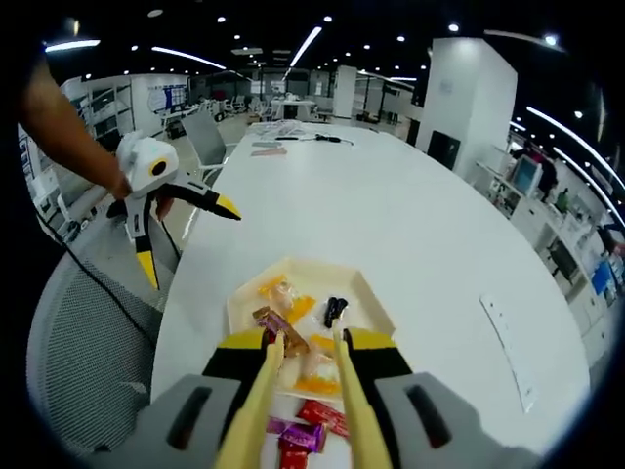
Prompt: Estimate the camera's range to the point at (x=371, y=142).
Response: roughly 114.9 centimeters

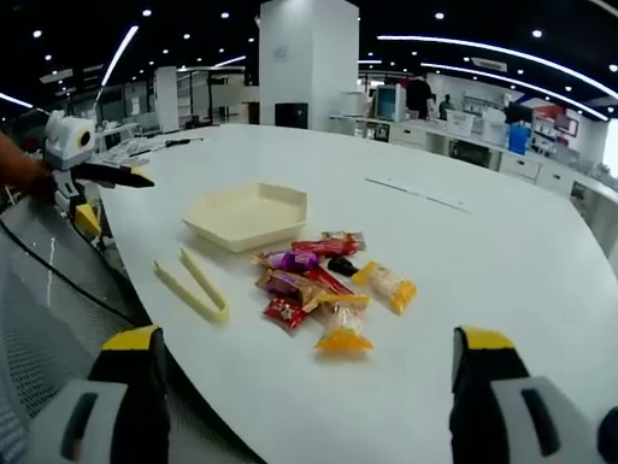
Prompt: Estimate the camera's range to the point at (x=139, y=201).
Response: roughly 50.6 centimeters

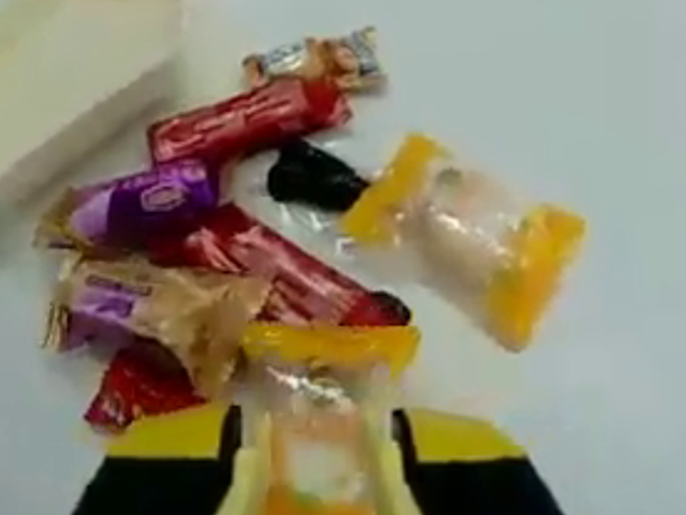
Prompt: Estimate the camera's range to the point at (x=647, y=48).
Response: roughly 21.4 centimeters

